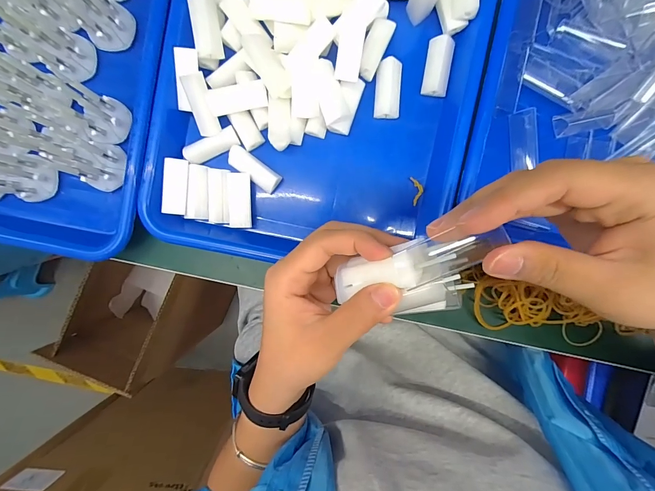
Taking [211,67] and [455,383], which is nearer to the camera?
[211,67]

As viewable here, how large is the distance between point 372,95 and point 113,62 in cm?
22.3

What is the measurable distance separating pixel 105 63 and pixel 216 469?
36.8cm

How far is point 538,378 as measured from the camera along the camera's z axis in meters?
0.289

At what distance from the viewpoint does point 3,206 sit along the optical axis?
28.6 centimetres

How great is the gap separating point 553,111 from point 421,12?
5.47 inches

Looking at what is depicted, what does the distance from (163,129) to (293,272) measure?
0.573 ft

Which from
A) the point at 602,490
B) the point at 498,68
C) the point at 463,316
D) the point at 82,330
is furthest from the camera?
the point at 82,330

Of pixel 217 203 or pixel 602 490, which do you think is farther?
pixel 217 203

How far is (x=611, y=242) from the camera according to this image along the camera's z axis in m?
0.146

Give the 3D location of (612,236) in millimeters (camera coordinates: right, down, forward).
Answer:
(126, -4, 145)

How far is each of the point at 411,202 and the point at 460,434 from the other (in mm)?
195

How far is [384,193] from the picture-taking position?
289 millimetres

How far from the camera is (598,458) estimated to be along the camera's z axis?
0.700 ft

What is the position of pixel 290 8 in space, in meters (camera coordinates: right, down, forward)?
(-0.028, -0.181, 0.252)

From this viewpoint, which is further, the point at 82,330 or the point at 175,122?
the point at 82,330

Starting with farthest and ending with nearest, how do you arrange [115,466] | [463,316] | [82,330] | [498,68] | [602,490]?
[82,330] → [115,466] → [463,316] → [498,68] → [602,490]

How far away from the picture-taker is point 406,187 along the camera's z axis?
0.287 metres

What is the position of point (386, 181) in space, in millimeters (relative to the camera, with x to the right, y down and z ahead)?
(51, -56, 288)

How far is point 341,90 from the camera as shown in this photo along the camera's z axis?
26.4 cm

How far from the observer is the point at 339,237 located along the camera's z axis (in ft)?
0.607

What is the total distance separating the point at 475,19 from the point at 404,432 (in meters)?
0.334

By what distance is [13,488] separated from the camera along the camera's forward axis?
0.534 m
